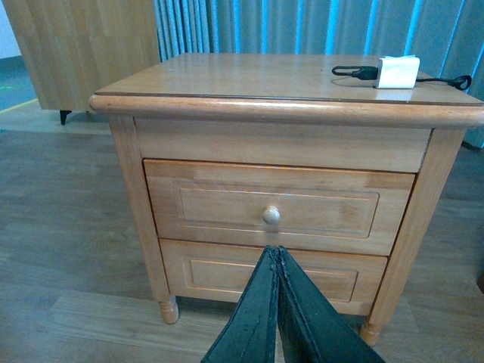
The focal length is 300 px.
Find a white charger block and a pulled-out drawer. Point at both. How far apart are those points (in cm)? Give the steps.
White charger block: pixel (397, 72), depth ≈ 39.2 cm
Pulled-out drawer: pixel (301, 208), depth ≈ 43.9 cm
Gap in the image plane ≈ 21.7 cm
Depth gap = 43.9 − 39.2 = 4.7 cm
Total distance = √(gap in the image plane² + depth gap²) = √(21.7² + 4.7²) = 22.2 cm
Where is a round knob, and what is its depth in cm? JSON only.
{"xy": [271, 215], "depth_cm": 43.1}
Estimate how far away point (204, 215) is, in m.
0.470
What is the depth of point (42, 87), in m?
1.662
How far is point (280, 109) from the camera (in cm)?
35.8
